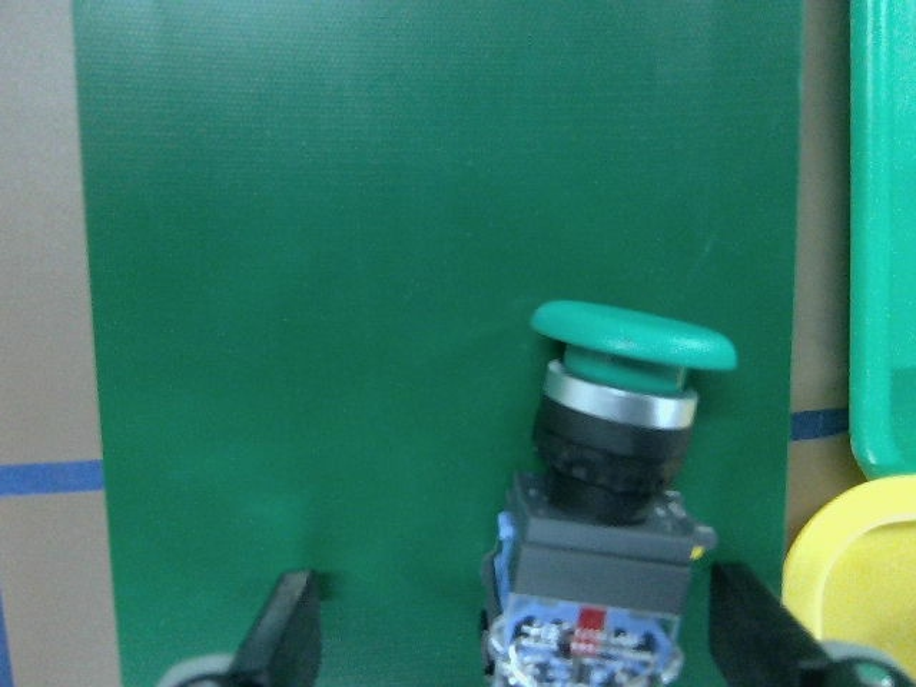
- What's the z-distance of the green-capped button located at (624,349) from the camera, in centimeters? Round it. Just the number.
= 13
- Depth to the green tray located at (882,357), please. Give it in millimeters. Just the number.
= 196
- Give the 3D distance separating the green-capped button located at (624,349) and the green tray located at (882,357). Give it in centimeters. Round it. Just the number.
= 12
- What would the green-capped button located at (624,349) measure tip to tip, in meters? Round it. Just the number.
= 0.04
